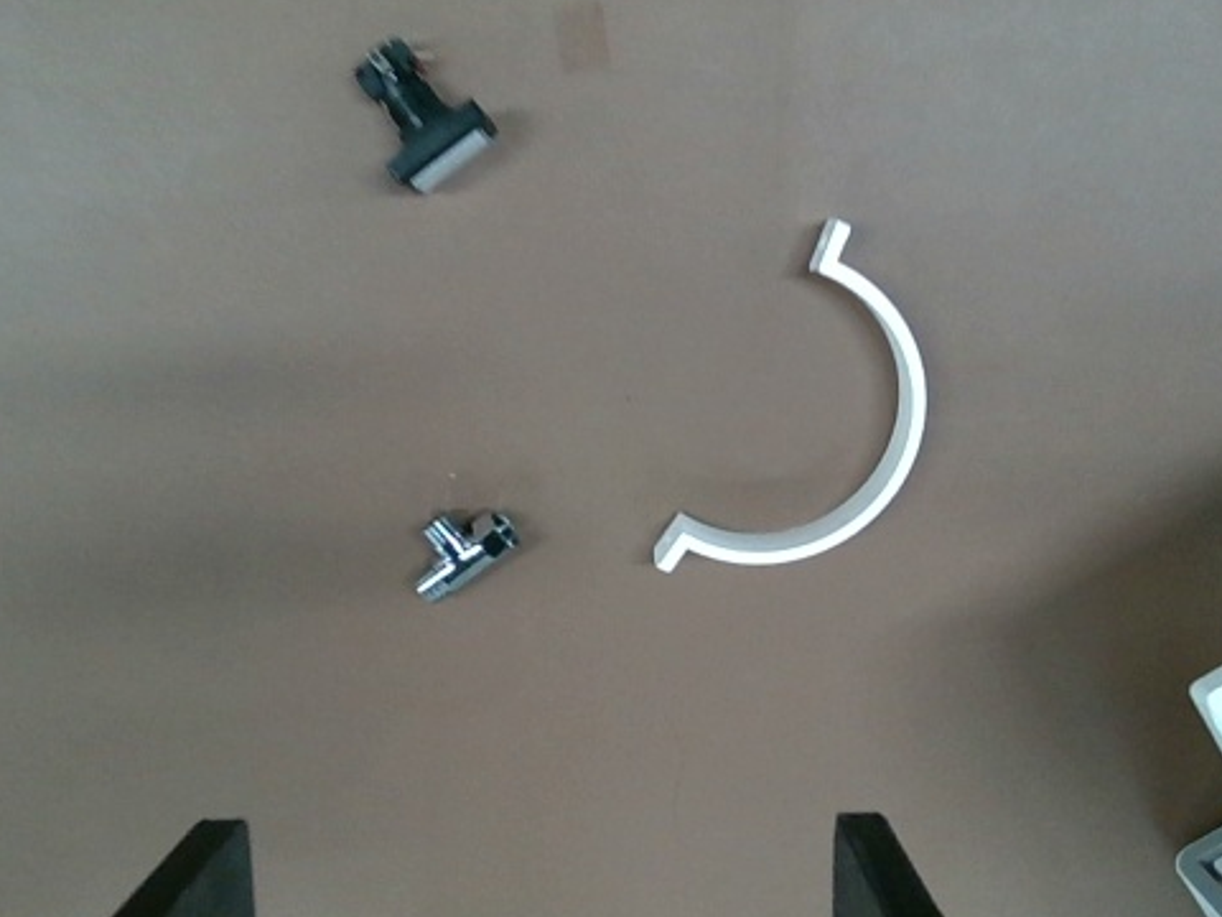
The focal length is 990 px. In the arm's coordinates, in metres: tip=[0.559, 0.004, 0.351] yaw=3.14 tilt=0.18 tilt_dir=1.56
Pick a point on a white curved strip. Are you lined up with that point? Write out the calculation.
White curved strip: pixel (686, 536)
Going straight down, the gripper lands at: (591, 403)
Gap right in the image ~ 0.047 m
Gap up in the image ~ -0.066 m
Image right, in the arm's axes = (cos(yaw), sin(yaw)) = (cos(3.14), sin(3.14)) = (-1.000, 0.002)
Image up, in the arm's axes = (-sin(yaw), cos(yaw)) = (-0.002, -1.000)
Move = gap right * image right + gap up * image up = 0.047 * (-1.000, 0.002) + (-0.066) * (-0.002, -1.000) = (-0.047, 0.066) m
Target = tip + move = (0.559, 0.004) + (-0.047, 0.066) = (0.512, 0.070) m
Length of the move = sqrt((-0.047)**2 + 0.066**2) = 0.081 m
Lined up (within 0.02 m)? 0.081 >= 0.02, so no
